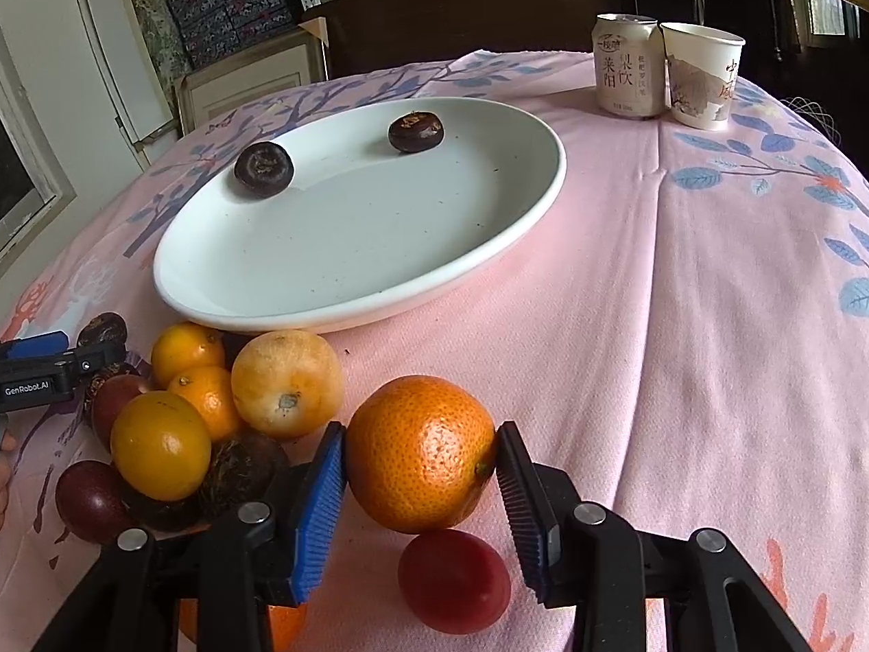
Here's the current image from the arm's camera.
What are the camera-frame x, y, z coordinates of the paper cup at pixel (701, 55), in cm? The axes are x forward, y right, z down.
[21.7, 20.8, -20.4]
